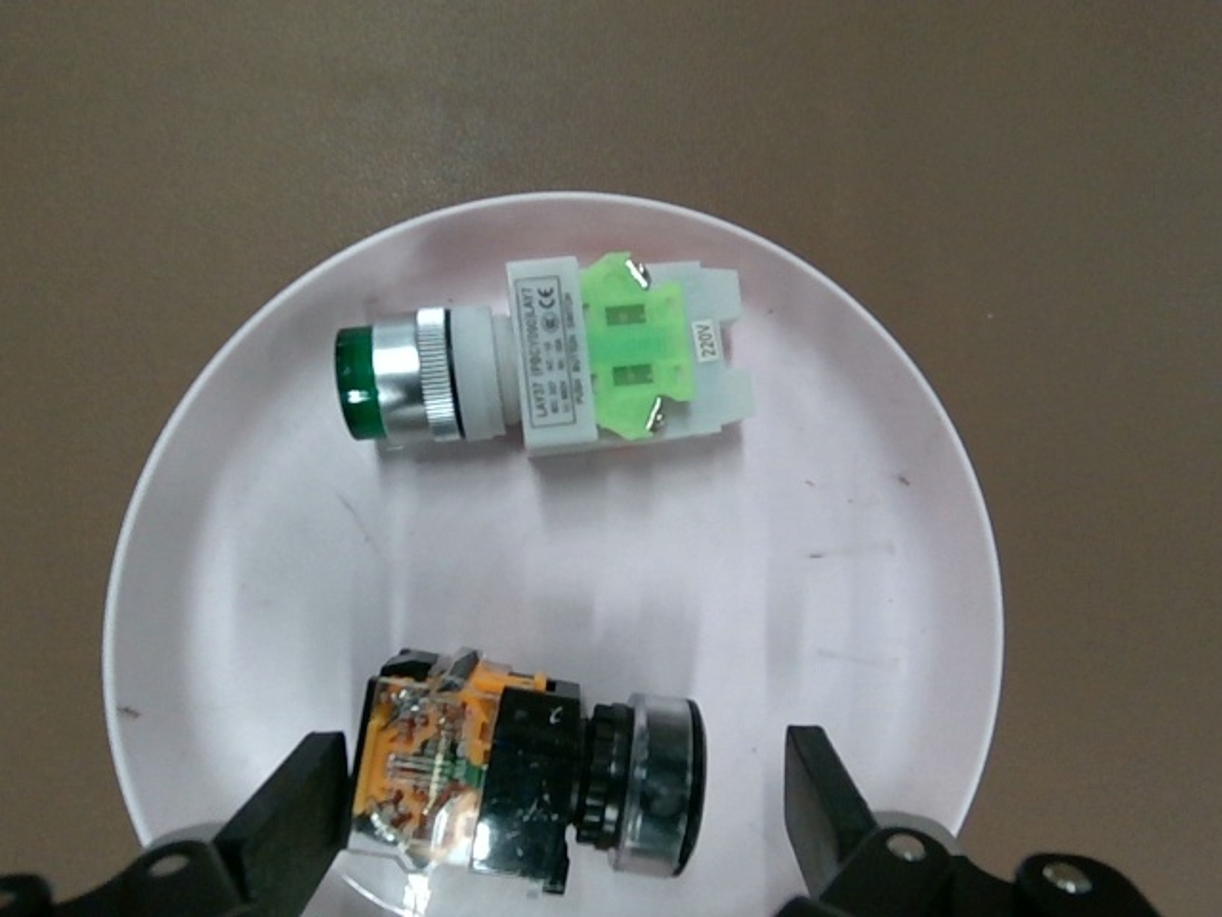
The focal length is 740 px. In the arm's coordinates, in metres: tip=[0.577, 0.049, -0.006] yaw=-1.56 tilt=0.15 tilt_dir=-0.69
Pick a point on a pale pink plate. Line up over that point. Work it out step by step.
Pale pink plate: pixel (862, 574)
Going straight down, the gripper lands at: (570, 746)
Error right in the image ~ 0.071 m
Error up in the image ~ 0.035 m
Image right, in the arm's axes = (cos(yaw), sin(yaw)) = (cos(-1.56), sin(-1.56)) = (0.011, -1.000)
Image up, in the arm's axes = (-sin(yaw), cos(yaw)) = (1.000, 0.011)
Move = error right * image right + error up * image up = 0.071 * (0.011, -1.000) + 0.035 * (1.000, 0.011) = (0.036, -0.071) m
New position = tip + move = (0.577, 0.049) + (0.036, -0.071) = (0.613, -0.022) m
Length of the move = sqrt(0.036**2 + (-0.071)**2) = 0.080 m
Lined up before moving (within 0.02 m)? 0.080 >= 0.02, so no
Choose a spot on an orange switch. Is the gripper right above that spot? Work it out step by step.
Orange switch: pixel (524, 765)
Going straight down, the gripper lands at: (570, 746)
Error right in the image ~ -0.009 m
Error up in the image ~ 0.005 m (measured parallel to the ground, though from here the point appears below the landing spot)
Image right, in the arm's axes = (cos(yaw), sin(yaw)) = (cos(-1.56), sin(-1.56)) = (0.011, -1.000)
Image up, in the arm's axes = (-sin(yaw), cos(yaw)) = (1.000, 0.011)
Move = error right * image right + error up * image up = -0.009 * (0.011, -1.000) + 0.005 * (1.000, 0.011) = (0.005, 0.009) m
New position = tip + move = (0.577, 0.049) + (0.005, 0.009) = (0.582, 0.058) m
Length of the move = sqrt(0.005**2 + 0.009**2) = 0.010 m
Lined up (within 0.02 m)? 0.010 < 0.02, so yes
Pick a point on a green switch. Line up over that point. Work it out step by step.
Green switch: pixel (543, 358)
Going straight down, the gripper lands at: (570, 746)
Error right in the image ~ -0.004 m
Error up in the image ~ 0.083 m
Image right, in the arm's axes = (cos(yaw), sin(yaw)) = (cos(-1.56), sin(-1.56)) = (0.011, -1.000)
Image up, in the arm's axes = (-sin(yaw), cos(yaw)) = (1.000, 0.011)
Move = error right * image right + error up * image up = -0.004 * (0.011, -1.000) + 0.083 * (1.000, 0.011) = (0.083, 0.005) m
New position = tip + move = (0.577, 0.049) + (0.083, 0.005) = (0.660, 0.054) m
Length of the move = sqrt(0.083**2 + 0.005**2) = 0.083 m
Lined up before moving (within 0.02 m)? 0.083 >= 0.02, so no
